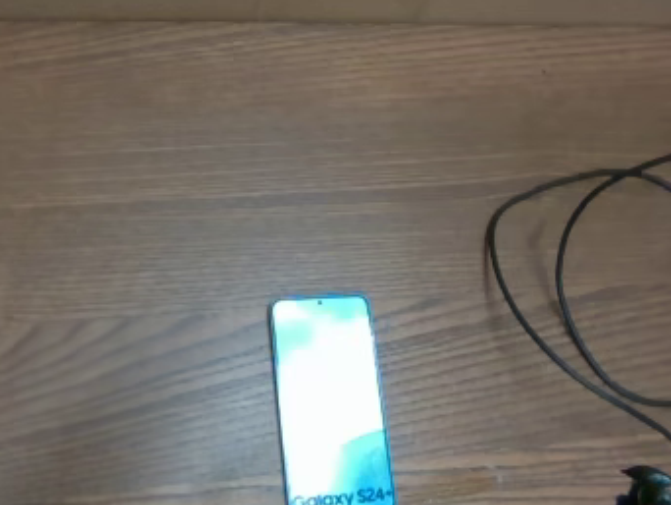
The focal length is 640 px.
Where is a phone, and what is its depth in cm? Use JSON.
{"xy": [332, 421], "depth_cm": 45.3}
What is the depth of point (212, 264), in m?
0.480
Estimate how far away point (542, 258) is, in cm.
52.3
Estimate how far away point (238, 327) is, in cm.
46.9
